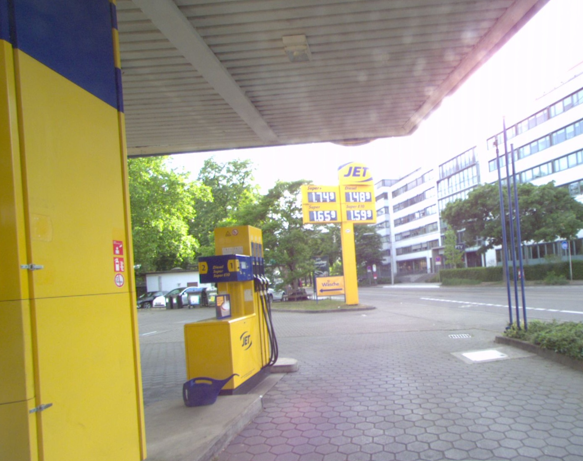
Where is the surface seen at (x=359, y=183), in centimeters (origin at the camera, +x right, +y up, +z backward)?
(390, 256, -2099)

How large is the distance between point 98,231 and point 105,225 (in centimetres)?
9

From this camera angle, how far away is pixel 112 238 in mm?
3035

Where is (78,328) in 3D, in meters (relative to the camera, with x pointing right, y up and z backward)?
(-1.24, -0.61, -2.63)

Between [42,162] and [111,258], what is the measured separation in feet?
2.35

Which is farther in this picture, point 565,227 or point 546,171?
point 546,171

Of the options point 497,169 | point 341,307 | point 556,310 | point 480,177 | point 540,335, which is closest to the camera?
point 540,335

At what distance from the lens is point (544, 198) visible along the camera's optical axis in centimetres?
2660

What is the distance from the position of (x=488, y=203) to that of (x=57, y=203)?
32.6 metres

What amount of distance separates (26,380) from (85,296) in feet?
1.90

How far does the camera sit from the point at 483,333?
31.3 ft

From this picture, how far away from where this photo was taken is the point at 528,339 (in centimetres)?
669

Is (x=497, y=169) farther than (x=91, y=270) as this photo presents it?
Yes

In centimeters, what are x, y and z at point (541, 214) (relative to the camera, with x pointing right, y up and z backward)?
(1994, 148, -2716)

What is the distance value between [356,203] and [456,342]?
42.4 ft

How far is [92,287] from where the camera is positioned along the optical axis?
279 cm

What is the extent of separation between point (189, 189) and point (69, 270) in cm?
4219

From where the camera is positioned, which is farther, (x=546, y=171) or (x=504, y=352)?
(x=546, y=171)

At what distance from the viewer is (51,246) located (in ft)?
8.37

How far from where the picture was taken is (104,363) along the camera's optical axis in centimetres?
278

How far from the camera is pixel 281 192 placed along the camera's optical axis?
88.4ft

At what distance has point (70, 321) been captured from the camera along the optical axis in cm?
257

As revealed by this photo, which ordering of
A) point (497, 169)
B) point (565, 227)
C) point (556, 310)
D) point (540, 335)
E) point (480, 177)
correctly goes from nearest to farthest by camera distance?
1. point (540, 335)
2. point (497, 169)
3. point (556, 310)
4. point (565, 227)
5. point (480, 177)
